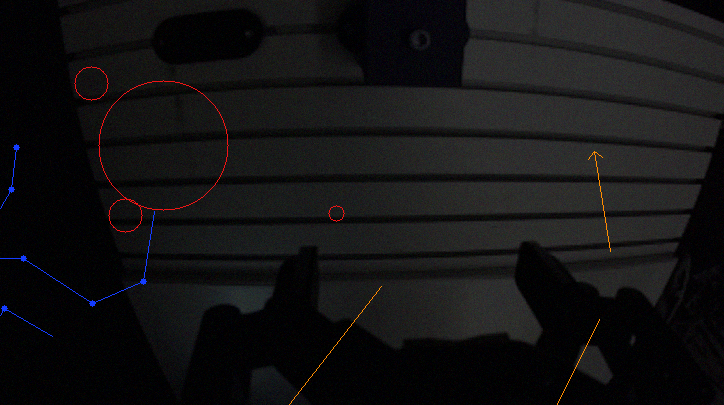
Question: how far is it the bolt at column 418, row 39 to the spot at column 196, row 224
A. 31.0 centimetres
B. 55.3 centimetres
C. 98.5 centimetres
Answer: A

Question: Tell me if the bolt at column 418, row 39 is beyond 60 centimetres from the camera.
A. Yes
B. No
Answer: B

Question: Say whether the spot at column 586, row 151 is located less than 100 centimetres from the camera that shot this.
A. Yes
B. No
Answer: A

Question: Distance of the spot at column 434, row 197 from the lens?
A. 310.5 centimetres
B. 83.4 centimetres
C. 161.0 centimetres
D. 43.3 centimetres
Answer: D

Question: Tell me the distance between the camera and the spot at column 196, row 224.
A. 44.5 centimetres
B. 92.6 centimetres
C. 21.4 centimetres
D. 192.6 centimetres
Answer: A

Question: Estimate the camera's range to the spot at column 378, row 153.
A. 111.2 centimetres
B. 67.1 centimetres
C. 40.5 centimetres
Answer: C

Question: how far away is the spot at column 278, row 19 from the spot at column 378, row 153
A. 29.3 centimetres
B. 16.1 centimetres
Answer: B

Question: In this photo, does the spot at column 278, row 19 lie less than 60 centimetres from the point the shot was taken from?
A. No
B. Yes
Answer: B

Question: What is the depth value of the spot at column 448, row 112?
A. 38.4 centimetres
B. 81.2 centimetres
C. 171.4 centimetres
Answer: A

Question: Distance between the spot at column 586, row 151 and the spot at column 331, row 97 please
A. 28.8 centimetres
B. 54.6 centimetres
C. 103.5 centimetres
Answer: A

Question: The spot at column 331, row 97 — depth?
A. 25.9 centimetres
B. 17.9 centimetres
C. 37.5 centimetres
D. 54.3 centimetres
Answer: C

